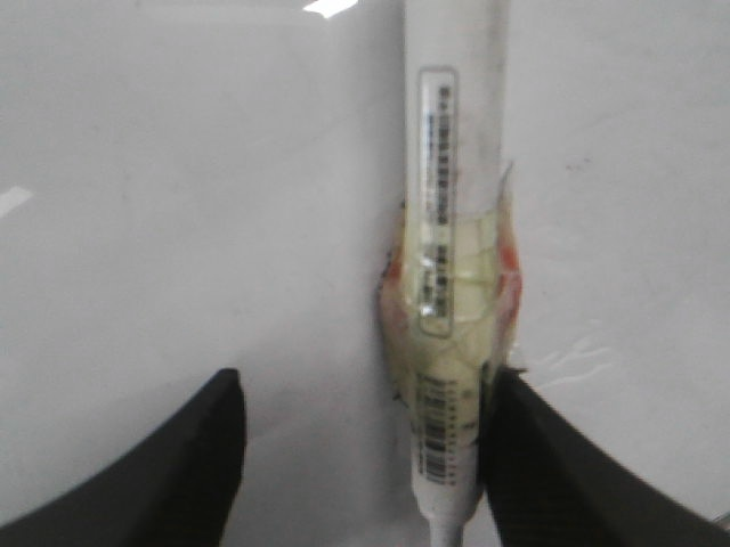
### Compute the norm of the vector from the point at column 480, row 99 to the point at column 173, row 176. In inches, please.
About 2.2 inches

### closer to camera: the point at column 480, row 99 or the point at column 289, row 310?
The point at column 480, row 99

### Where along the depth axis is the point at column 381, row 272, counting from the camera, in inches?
About 4.5 inches

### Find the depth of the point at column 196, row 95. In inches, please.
About 3.8 inches

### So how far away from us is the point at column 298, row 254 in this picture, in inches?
About 4.3 inches

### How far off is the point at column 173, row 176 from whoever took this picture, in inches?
About 4.0 inches

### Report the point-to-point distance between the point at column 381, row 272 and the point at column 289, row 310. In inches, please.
About 0.8 inches

